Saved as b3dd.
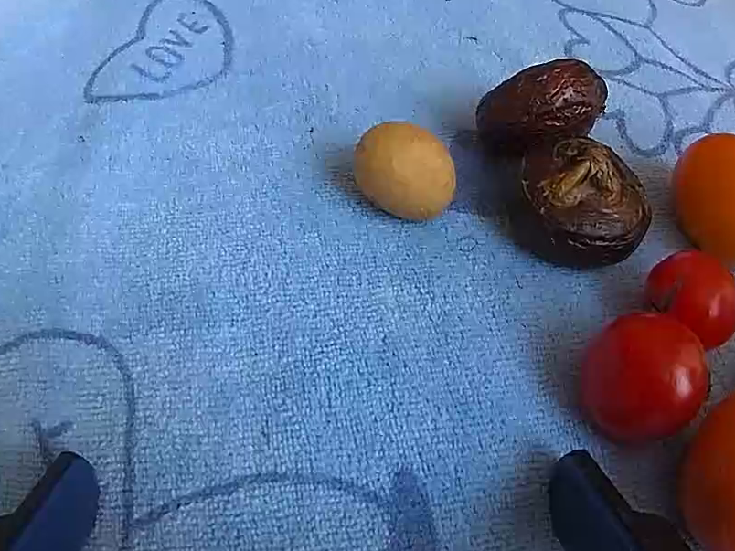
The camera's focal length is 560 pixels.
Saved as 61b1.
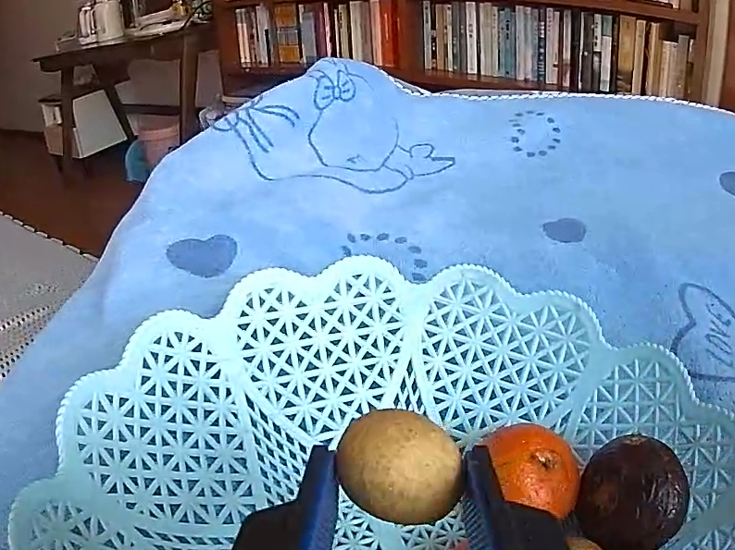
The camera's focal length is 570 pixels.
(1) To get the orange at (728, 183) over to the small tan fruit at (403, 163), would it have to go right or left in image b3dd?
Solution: left
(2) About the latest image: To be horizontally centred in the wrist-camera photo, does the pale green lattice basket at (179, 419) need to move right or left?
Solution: right
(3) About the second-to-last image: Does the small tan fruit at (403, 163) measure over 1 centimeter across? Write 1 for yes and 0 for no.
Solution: 1
